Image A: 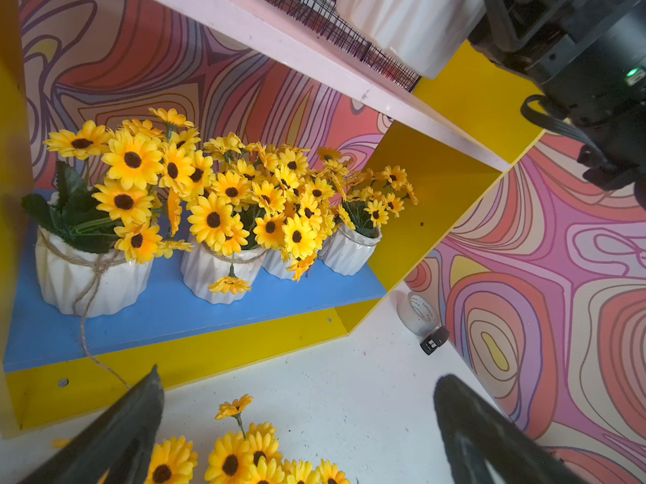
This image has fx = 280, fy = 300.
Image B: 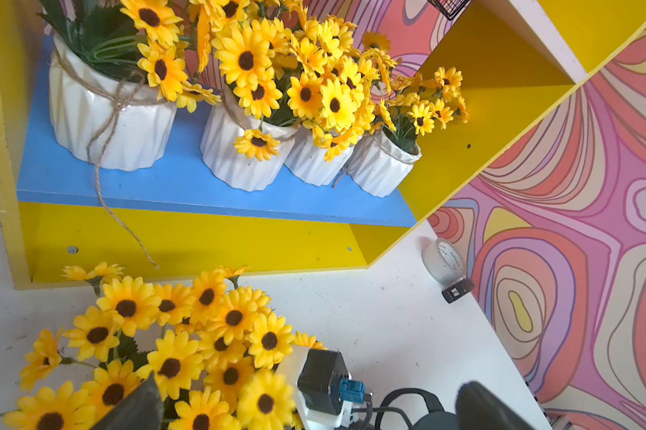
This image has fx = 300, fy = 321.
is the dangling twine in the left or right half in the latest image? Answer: left
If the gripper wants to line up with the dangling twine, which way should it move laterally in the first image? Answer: left
